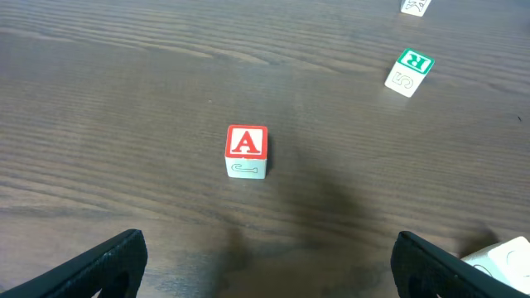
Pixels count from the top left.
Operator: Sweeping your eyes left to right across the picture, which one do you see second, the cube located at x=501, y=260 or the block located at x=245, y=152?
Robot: the cube
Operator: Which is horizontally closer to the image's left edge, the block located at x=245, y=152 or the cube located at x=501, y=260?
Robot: the block
